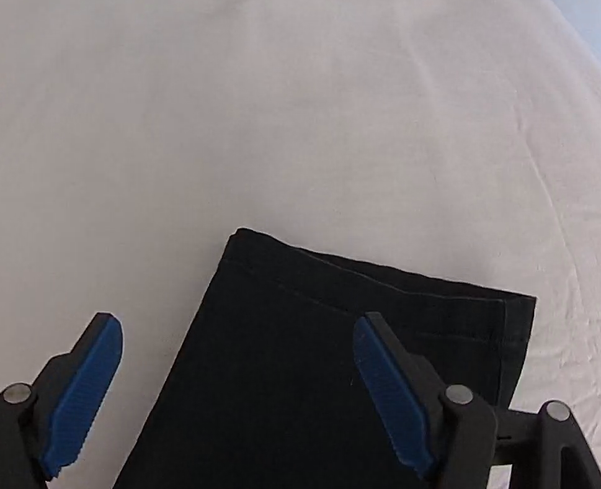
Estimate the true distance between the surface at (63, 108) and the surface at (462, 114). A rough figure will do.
Estimated: 13 inches.
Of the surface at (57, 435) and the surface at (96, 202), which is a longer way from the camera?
It would be the surface at (96, 202).
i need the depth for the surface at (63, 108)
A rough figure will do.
That's 10 inches.
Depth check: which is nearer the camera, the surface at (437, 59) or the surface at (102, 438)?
The surface at (102, 438) is closest.
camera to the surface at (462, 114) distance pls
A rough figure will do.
The camera is 12 inches from the surface at (462, 114).
